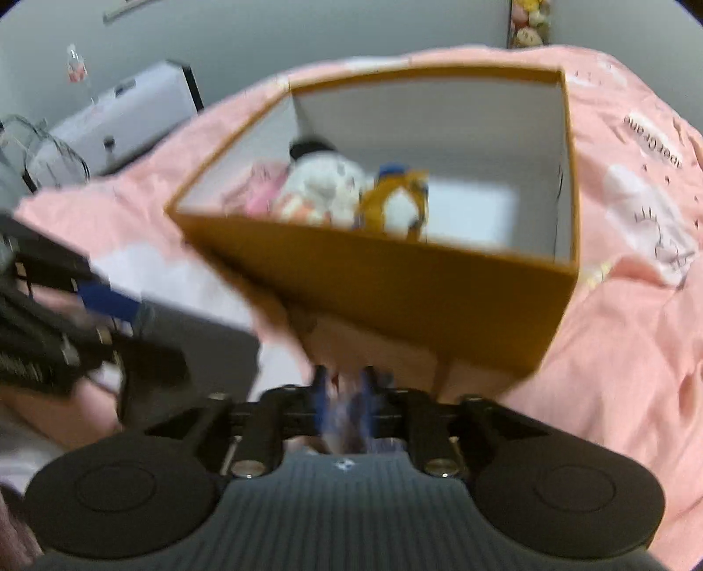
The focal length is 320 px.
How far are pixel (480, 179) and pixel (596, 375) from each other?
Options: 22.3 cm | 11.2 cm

22.3 cm

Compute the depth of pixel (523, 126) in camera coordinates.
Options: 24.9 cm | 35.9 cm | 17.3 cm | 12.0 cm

24.9 cm

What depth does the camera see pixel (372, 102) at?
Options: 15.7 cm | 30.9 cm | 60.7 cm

30.9 cm

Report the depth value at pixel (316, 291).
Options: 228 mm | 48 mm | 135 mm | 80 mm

228 mm

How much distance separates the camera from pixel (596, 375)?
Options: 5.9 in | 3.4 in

5.9 in

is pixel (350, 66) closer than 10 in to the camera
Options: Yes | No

No

